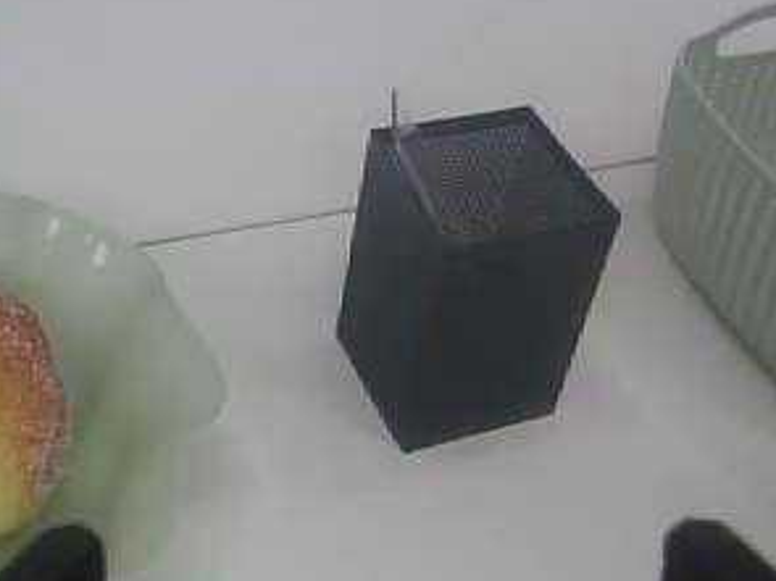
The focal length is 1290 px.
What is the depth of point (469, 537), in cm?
48.7
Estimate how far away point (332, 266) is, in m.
0.588
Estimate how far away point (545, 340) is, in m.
0.497
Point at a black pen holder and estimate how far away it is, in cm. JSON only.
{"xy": [482, 232], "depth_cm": 44.7}
